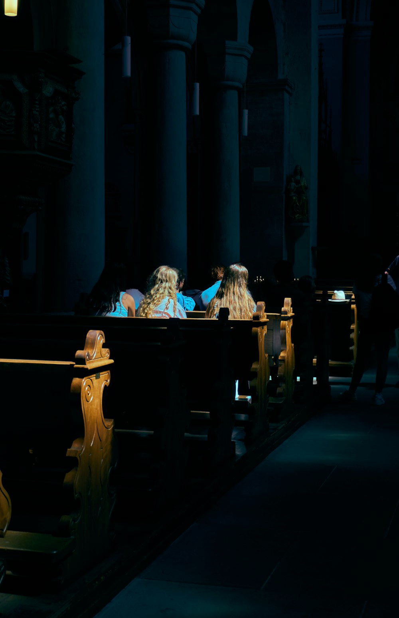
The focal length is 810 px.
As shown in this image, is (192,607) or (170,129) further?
(170,129)

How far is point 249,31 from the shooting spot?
50.6ft

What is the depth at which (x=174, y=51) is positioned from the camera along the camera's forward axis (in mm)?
10227

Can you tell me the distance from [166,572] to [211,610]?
17.6 inches

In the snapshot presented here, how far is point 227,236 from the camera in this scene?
1333 cm

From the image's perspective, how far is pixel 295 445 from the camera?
644 cm

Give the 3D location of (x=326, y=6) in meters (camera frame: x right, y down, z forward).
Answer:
(3.48, -8.25, 22.22)

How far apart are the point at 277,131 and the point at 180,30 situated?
5715 mm

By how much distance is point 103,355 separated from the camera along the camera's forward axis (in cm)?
343

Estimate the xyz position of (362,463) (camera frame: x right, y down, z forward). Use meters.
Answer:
(1.17, 1.10, 5.82)

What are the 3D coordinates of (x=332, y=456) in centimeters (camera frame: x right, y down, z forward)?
(99, 110, 605)

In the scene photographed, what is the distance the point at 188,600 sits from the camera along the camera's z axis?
3389mm

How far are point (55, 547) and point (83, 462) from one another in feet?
1.18

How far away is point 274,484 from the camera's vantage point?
524 centimetres

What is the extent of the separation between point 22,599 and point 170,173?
24.9ft

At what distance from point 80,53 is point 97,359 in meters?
4.10

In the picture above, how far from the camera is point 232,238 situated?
43.9ft

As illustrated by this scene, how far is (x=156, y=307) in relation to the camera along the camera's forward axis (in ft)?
20.7

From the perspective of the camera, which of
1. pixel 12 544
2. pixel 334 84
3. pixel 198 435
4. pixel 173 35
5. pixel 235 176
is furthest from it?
pixel 334 84

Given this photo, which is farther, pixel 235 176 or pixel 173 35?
pixel 235 176

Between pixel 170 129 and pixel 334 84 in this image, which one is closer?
pixel 170 129

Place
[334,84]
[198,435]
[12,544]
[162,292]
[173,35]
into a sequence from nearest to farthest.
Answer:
[12,544] → [198,435] → [162,292] → [173,35] → [334,84]

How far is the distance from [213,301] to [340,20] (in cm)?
1795
